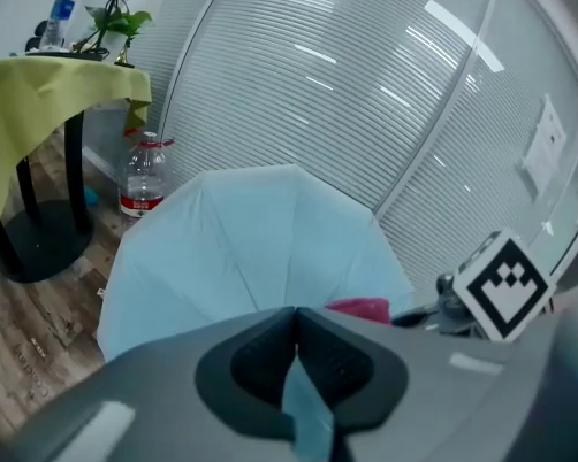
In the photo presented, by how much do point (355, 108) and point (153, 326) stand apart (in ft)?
2.95

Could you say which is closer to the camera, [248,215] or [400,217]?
[248,215]

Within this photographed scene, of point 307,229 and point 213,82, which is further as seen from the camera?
point 213,82

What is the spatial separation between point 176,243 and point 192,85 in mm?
816

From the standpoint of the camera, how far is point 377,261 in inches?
15.64

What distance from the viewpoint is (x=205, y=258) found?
0.31 metres

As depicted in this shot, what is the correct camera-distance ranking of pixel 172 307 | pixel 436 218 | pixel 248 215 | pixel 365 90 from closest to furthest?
1. pixel 172 307
2. pixel 248 215
3. pixel 365 90
4. pixel 436 218

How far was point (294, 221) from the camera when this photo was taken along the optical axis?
379 millimetres

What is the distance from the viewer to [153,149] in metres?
0.62

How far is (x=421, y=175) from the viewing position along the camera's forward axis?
63.2 cm

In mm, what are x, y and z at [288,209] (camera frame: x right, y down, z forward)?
(-1, -49, 392)

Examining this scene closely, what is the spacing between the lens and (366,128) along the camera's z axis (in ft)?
1.97

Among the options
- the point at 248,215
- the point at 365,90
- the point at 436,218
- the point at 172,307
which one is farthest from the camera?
the point at 436,218

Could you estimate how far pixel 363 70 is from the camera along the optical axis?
48.9 centimetres

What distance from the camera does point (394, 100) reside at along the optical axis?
0.52m

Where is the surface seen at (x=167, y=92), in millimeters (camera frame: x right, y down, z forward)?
(-620, -697, 621)

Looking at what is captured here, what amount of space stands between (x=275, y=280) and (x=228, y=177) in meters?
0.29

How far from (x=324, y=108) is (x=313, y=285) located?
663 millimetres

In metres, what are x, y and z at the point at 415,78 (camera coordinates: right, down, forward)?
(0.504, -0.600, 0.451)

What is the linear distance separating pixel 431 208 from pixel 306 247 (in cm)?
73.1

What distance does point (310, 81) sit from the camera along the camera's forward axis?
550 mm

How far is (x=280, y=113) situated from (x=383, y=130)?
43.5 centimetres
